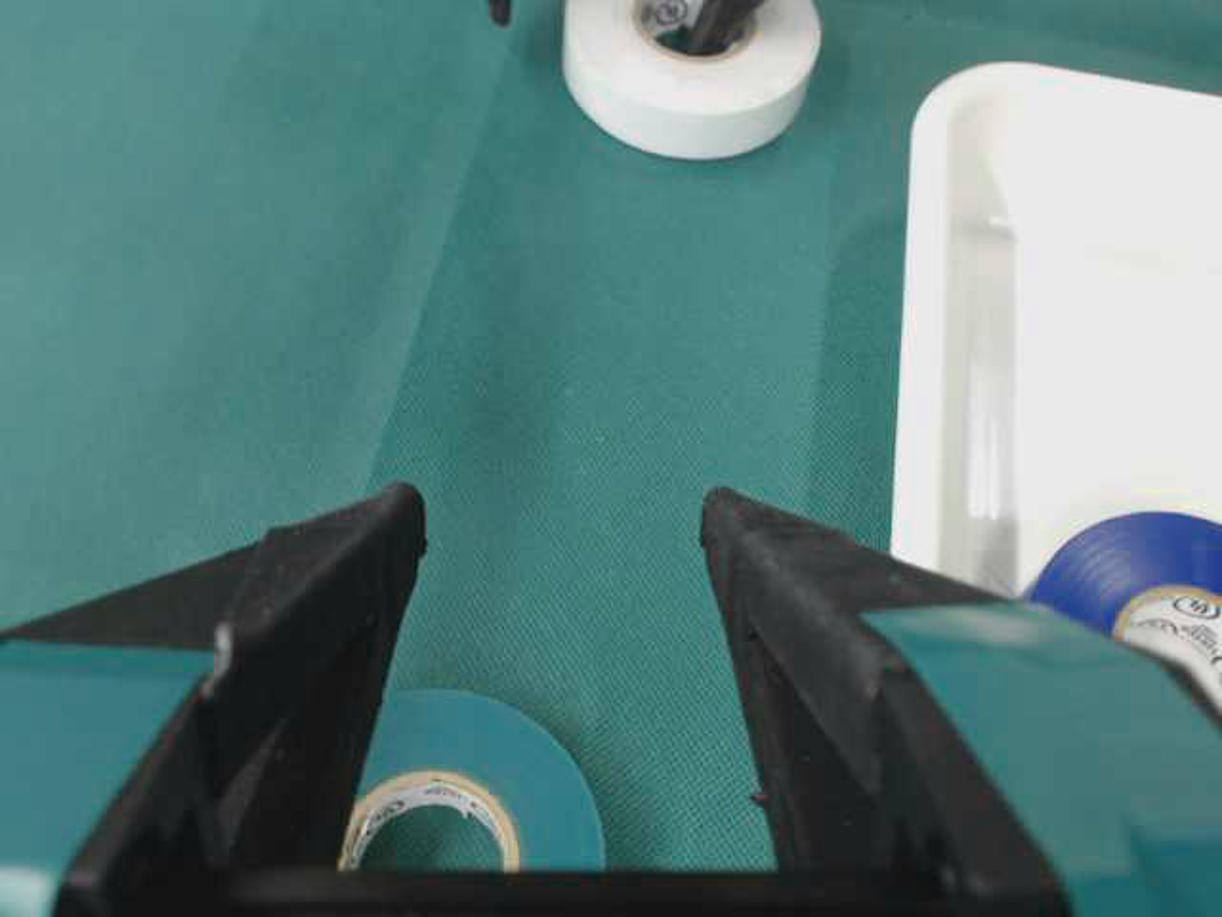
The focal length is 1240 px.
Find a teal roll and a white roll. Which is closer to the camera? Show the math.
Teal roll: pixel (455, 749), depth ≈ 25.9 cm
White roll: pixel (680, 106), depth ≈ 34.5 cm
Depths: 25.9 < 34.5
Closer to the camera: teal roll
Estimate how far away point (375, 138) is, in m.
0.360
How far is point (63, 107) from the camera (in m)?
0.360
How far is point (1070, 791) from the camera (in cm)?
7.1
